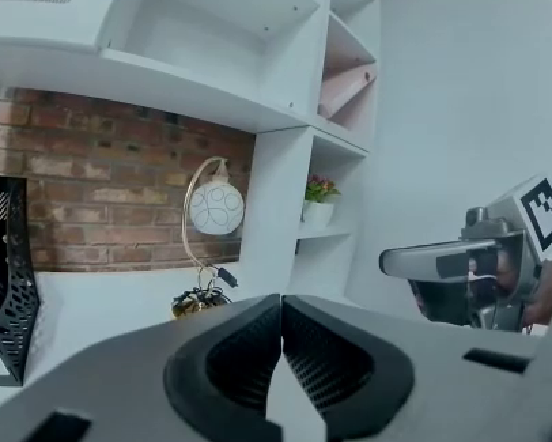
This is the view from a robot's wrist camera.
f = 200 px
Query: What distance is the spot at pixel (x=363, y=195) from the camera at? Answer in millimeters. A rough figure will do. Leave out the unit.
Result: 606
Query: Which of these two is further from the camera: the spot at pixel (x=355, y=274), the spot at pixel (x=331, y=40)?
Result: spot at pixel (x=355, y=274)
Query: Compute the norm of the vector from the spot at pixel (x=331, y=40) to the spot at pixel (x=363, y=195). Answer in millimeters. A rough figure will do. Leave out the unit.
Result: 485
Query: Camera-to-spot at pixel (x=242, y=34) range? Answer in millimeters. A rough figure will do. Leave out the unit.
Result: 464
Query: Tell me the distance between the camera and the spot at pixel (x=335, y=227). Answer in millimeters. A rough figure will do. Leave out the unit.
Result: 595
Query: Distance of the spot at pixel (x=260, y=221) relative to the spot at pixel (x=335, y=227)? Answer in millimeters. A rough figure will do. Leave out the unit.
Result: 220
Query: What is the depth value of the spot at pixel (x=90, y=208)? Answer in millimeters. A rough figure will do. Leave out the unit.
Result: 431
